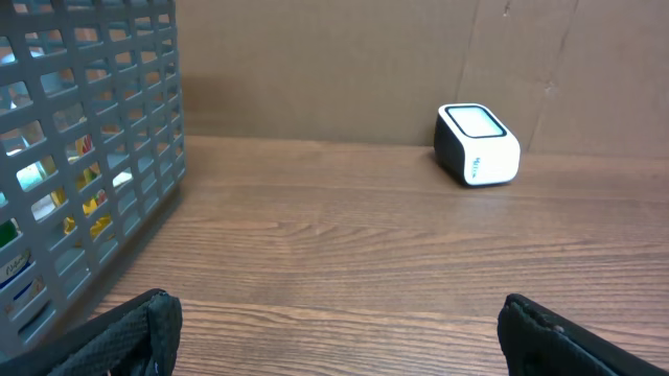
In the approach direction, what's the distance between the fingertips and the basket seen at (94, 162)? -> ~16.2 cm
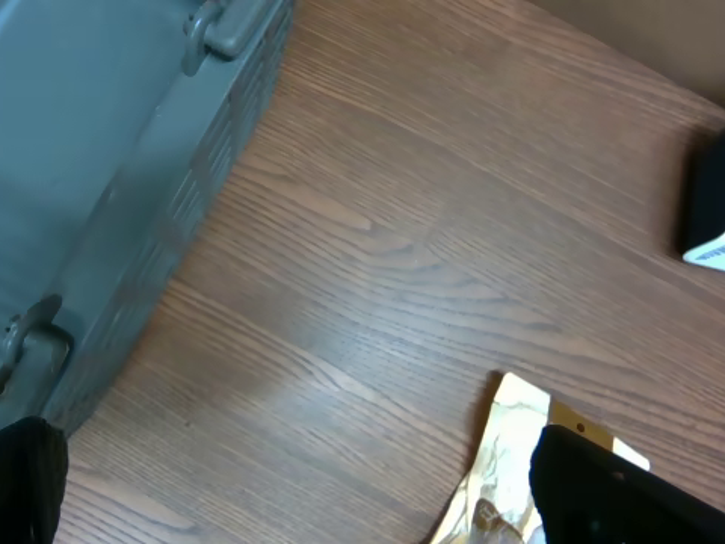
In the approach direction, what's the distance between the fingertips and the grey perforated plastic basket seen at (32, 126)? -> ~33.5 cm
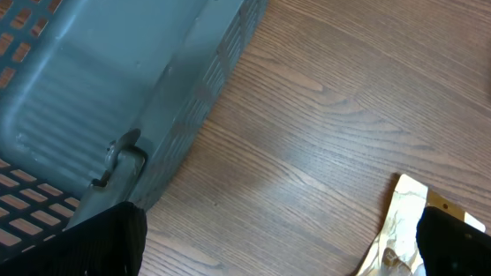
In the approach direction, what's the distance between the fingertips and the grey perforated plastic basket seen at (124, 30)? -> ~33.4 cm
